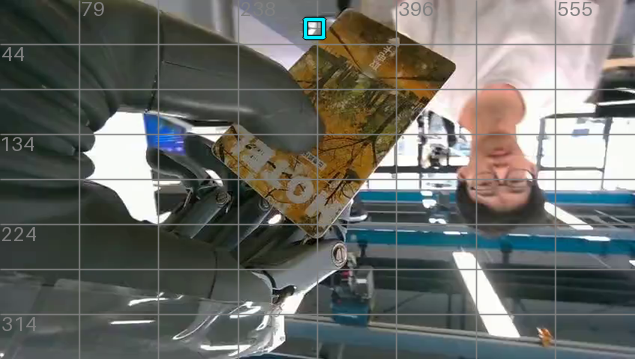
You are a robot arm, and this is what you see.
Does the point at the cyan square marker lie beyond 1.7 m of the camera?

Yes

